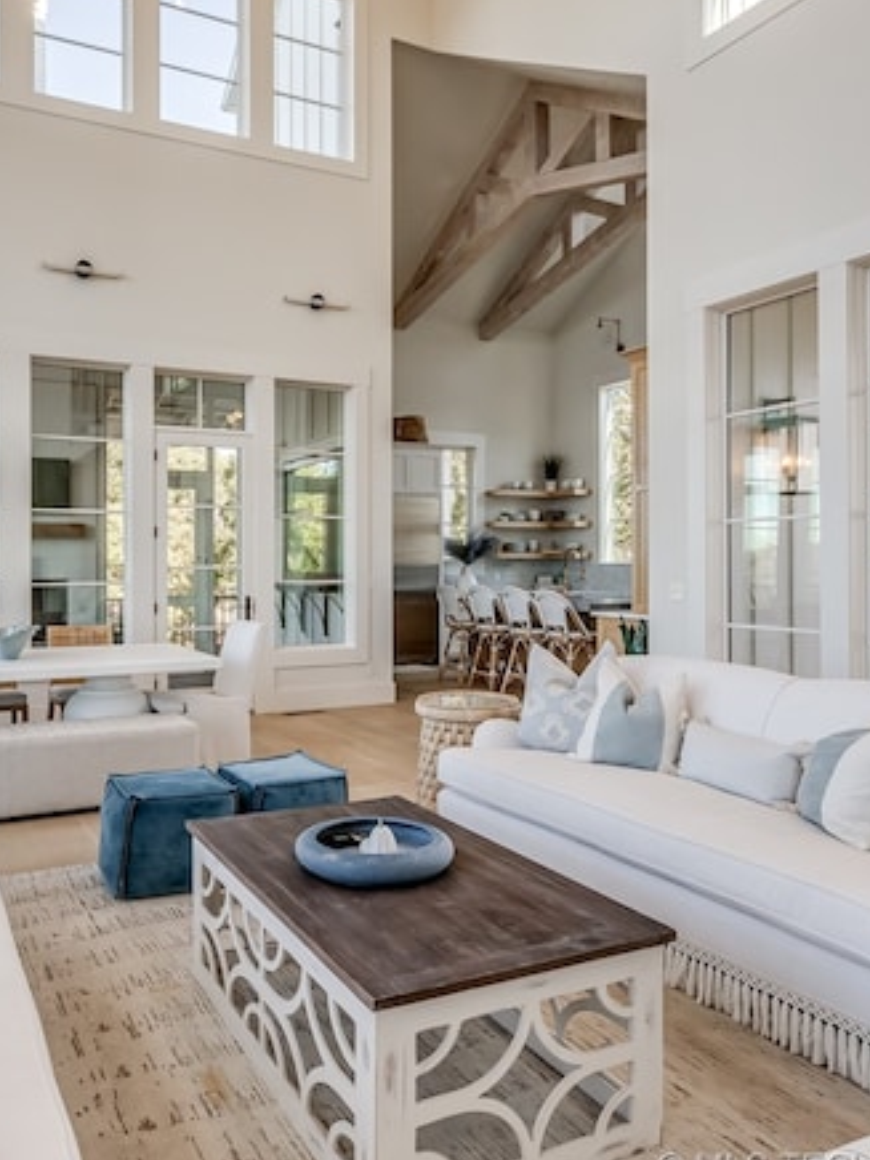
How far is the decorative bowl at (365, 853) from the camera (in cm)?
218.6
